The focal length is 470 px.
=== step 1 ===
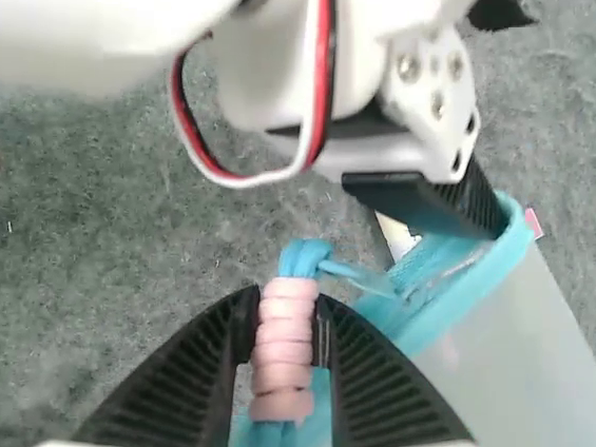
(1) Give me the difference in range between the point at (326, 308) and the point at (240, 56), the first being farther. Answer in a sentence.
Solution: The point at (326, 308) is farther by 31 millimetres.
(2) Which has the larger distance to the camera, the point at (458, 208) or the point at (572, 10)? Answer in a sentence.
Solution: The point at (572, 10) is the farther one.
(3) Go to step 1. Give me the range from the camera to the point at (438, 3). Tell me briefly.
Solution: 76 millimetres from the camera.
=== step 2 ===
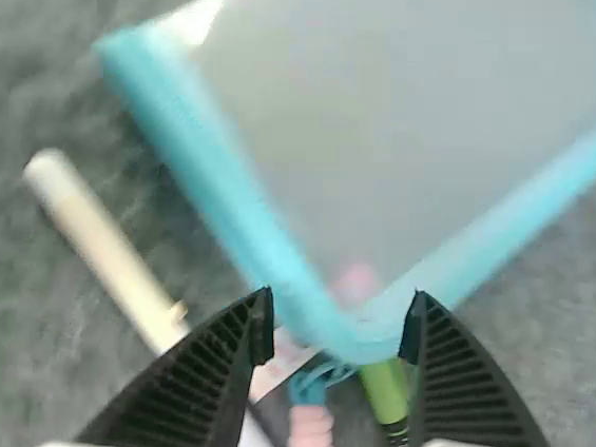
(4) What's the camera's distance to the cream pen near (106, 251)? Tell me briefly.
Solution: About 160 millimetres from the camera.
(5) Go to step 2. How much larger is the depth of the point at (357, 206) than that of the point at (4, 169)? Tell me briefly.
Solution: Estimated 31 millimetres.
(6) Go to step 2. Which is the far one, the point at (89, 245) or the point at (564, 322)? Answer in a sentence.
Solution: The point at (564, 322) is further away.
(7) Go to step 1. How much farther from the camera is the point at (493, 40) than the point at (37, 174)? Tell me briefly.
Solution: Approximately 39 millimetres.
